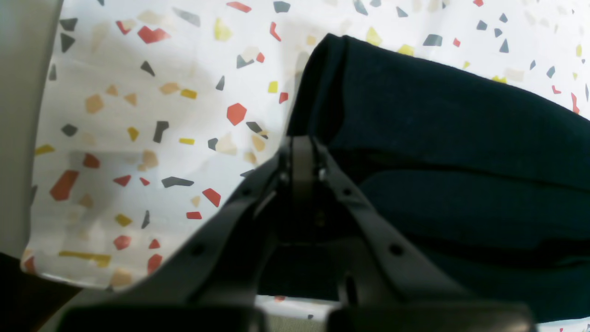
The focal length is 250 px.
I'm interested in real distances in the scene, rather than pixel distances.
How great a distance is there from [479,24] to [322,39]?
0.11 m

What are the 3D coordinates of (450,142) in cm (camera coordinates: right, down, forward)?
(10.7, -1.9, 17.7)

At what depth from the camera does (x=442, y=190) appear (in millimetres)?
182

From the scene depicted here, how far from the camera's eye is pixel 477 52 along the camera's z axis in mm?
179

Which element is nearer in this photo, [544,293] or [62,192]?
[62,192]

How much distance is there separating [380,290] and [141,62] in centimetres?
17.2

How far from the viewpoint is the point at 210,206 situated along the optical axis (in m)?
0.17

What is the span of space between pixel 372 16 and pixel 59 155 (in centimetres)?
21.2

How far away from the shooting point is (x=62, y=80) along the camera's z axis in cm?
14.0

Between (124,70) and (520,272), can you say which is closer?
(124,70)

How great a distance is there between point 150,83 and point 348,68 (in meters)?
0.12

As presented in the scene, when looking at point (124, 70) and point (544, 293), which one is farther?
point (544, 293)

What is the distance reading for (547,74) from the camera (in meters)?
0.19

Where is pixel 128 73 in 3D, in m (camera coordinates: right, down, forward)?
(-0.102, -0.057, 0.148)

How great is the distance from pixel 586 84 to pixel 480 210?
0.14 metres

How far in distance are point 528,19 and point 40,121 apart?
32.9cm

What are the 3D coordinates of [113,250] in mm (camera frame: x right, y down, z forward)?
(-122, 53, 162)

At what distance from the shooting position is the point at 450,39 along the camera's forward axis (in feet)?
0.57

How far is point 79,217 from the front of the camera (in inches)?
6.18

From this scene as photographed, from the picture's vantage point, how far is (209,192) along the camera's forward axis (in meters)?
0.17

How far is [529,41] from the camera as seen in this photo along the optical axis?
184mm
